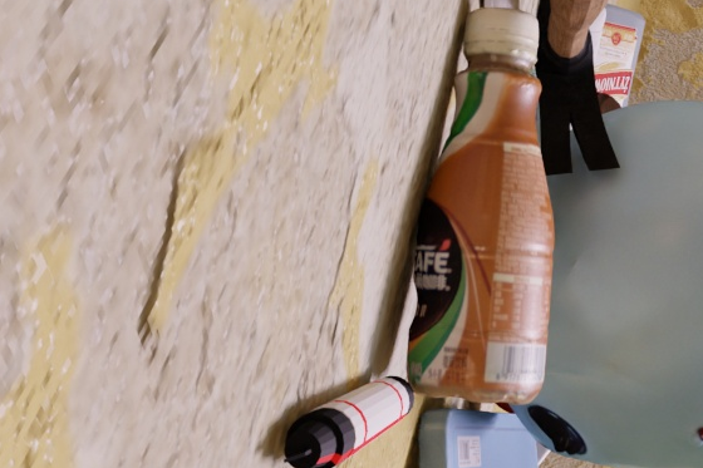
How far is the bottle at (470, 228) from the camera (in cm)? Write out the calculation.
Edges: (498, 8), (475, 400)
Physical span ≈ 16.9 cm
Span in the image = sqrt((498 - 475)^2 + (400 - 8)^2) = 393 px
Focal length ≈ 1150 px
Depth = focal length * physical span / span in the image = 1150 * 16.9 / 393 = 49.5 cm
